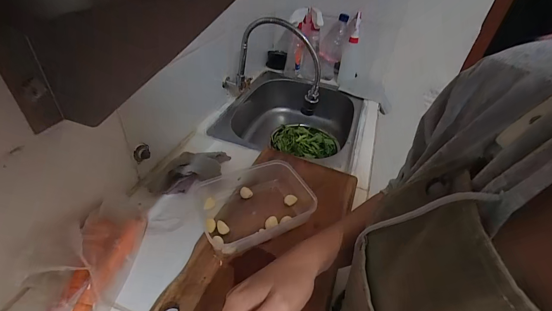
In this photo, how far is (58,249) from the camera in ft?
1.113

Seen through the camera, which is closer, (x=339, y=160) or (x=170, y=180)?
(x=170, y=180)

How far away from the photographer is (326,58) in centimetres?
103.6

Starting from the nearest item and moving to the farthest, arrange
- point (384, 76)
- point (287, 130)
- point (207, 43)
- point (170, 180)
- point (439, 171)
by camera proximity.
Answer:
point (439, 171) → point (170, 180) → point (207, 43) → point (287, 130) → point (384, 76)

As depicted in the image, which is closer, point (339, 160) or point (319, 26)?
point (339, 160)

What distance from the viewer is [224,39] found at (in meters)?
0.751

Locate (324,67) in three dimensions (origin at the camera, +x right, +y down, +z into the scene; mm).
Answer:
(183, -335, 1046)

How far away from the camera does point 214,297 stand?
15.26 inches

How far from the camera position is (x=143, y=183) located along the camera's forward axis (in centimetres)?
56.9

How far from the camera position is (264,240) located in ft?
1.510

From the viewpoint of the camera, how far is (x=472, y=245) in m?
0.161

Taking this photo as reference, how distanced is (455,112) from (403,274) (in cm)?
16.1

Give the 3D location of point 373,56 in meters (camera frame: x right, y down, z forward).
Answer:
(0.366, -0.370, 1.037)

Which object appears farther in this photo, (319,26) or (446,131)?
(319,26)

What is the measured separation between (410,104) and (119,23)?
100.5 cm

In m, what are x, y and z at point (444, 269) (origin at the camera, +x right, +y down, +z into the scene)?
(0.105, 0.071, 0.172)

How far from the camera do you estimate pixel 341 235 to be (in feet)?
1.052

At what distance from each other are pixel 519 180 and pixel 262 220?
0.386 metres

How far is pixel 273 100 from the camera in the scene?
1080 mm

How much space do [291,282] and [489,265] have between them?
0.161 metres

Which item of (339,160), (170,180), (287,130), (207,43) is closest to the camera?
(170,180)

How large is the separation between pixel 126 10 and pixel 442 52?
1.207m

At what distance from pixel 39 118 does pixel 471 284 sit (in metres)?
0.472
